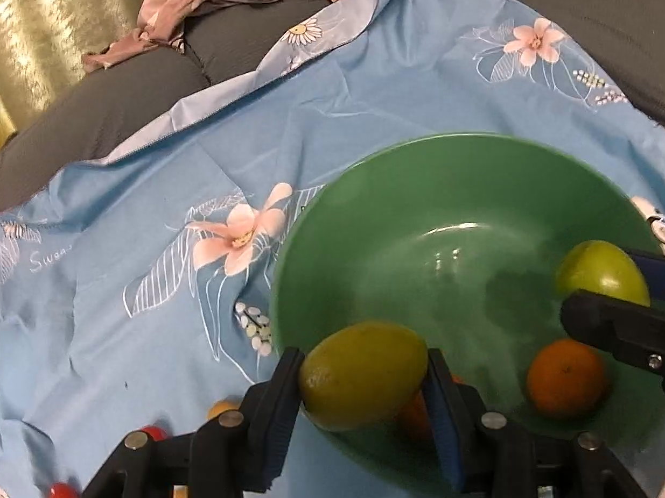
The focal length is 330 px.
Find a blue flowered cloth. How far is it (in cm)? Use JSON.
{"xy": [110, 304], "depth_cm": 22.8}
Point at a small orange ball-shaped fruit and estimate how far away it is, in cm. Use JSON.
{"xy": [567, 377], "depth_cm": 13.7}
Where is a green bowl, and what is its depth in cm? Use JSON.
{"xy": [447, 236], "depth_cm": 23.9}
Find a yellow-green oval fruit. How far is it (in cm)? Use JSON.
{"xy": [366, 370], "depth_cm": 9.5}
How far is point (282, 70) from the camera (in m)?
0.44
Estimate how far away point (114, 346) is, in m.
0.22
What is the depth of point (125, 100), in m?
0.36
